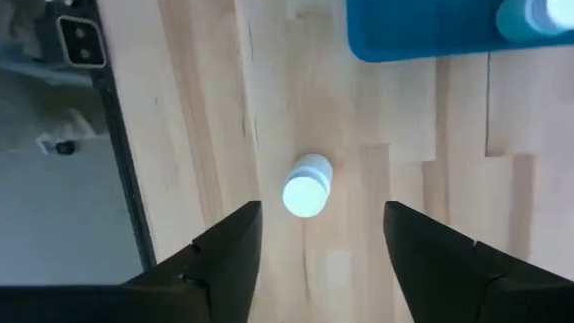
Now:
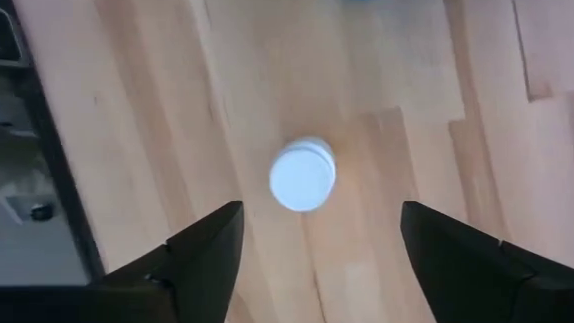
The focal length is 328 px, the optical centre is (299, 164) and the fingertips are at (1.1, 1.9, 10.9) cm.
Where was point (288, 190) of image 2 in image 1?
[295, 202]
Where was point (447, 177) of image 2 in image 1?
[414, 200]
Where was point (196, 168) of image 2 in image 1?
[227, 168]
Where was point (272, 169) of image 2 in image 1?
[286, 187]
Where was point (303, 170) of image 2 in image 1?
[307, 189]
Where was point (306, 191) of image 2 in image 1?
[307, 204]
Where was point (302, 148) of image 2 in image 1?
[308, 173]
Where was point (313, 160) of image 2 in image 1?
[314, 184]
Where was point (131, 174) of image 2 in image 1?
[177, 166]
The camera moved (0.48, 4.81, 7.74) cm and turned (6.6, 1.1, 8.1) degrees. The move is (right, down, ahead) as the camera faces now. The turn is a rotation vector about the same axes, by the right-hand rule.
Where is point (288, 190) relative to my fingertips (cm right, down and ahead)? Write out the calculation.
Same point in image 1: (295, 202)
Lens distortion: small
Without the rotation = (295, 202) rotated by (-6.6, -1.1, -8.1) degrees = (297, 242)
Shift in y = 242 - 190 = 52 px
Pixels from centre = 242 - 164 = 78 px
Depth = (focal length * move down - pixels from centre * move ahead) / shift = (328 * 4.81 - 78 * 7.74) / 52 = (1577.68 - 603.72) / 52 = 973.96 / 52 = 18.7 cm
Right of the camera = (x - centre x) * depth / focal length = (288 - 299) * 18.7 / 328 = -0.6 cm
Down from the camera = (y - centre y) * depth / focal length = (190 - 164) * 18.7 / 328 = 1.5 cm
Offset = (right, down, depth) - fingertips = (-0.6, 1.5, 18.7) - (1.1, 1.9, 10.9) = (-1.7, -0.4, 7.8) cm
If I closed now, would that point be between the fingertips? no
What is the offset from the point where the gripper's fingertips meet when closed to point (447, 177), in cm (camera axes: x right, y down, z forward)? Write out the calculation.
Same point in image 1: (414, 200)
Lens distortion: small
Without the rotation = (414, 200) rotated by (-6.6, -1.1, -8.1) degrees = (415, 222)
Shift in y = 222 - 177 = 45 px
Pixels from centre = 222 - 164 = 58 px
Depth = (focal length * move down - pixels from centre * move ahead) / shift = (328 * 4.81 - 58 * 7.74) / 45 = (1577.68 - 448.92) / 45 = 1128.76 / 45 = 25.1 cm
Right of the camera = (x - centre x) * depth / focal length = (447 - 299) * 25.1 / 328 = 11.3 cm
Down from the camera = (y - centre y) * depth / focal length = (177 - 164) * 25.1 / 328 = 1.0 cm
Offset = (right, down, depth) - fingertips = (11.3, 1.0, 25.1) - (1.1, 1.9, 10.9) = (10.2, -0.9, 14.2) cm
If I closed now, would that point be between the fingertips? no
